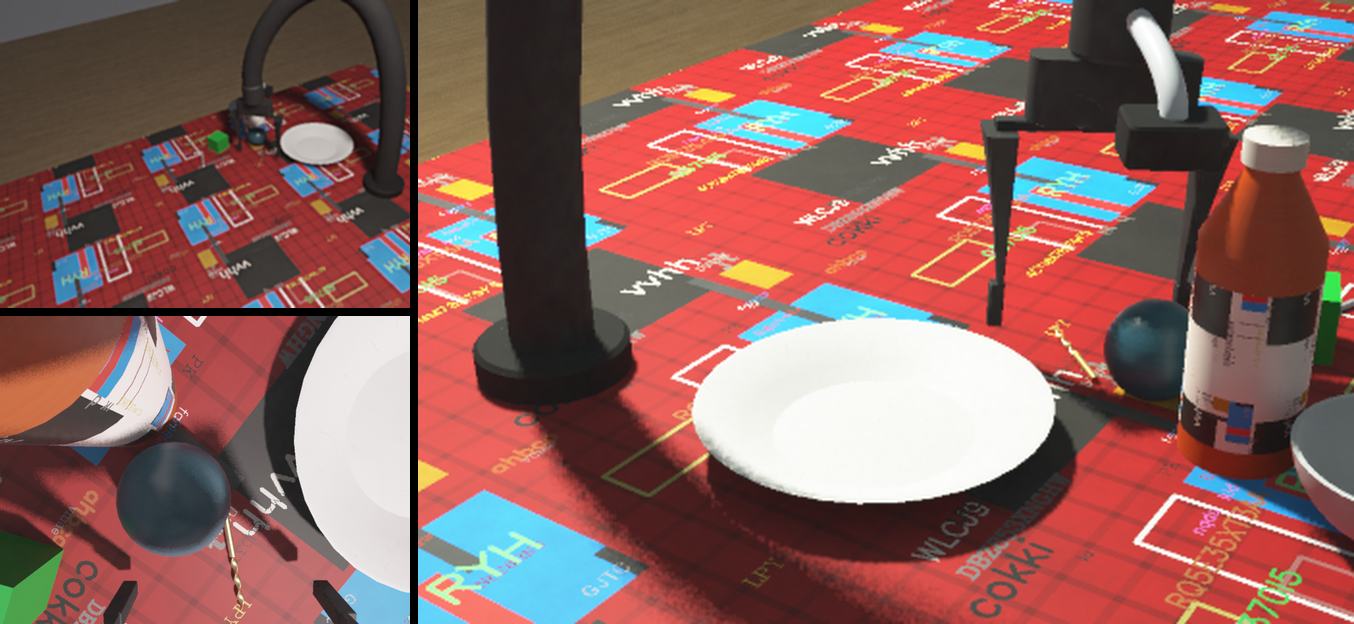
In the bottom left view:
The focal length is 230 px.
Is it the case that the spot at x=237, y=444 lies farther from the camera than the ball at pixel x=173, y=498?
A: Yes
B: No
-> A
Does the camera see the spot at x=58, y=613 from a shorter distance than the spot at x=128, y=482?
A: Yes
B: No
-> B
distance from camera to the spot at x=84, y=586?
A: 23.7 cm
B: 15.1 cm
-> B
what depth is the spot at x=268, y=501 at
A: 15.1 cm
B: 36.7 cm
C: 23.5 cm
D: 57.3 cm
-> A
